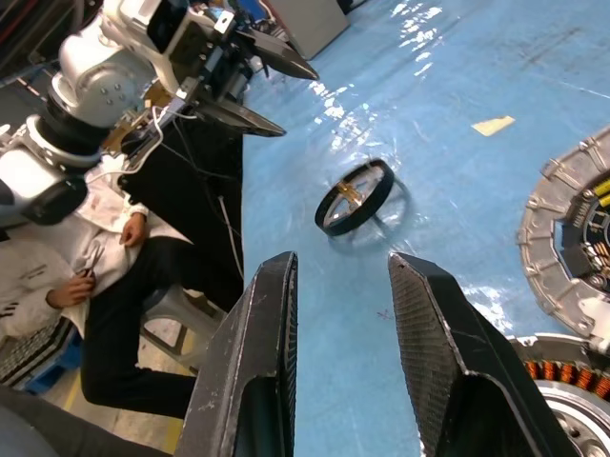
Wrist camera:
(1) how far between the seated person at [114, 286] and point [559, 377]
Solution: The distance from the seated person at [114, 286] to point [559, 377] is 48.6 inches.
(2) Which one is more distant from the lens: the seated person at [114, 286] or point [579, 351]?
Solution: Comparing how far the seated person at [114, 286] and point [579, 351] are from the camera, the farther is the seated person at [114, 286].
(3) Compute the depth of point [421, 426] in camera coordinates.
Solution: The camera sees point [421, 426] at a depth of 3.0 inches.
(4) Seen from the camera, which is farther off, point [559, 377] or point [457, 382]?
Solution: Comparing point [559, 377] with point [457, 382], the object at greater depth is point [559, 377].
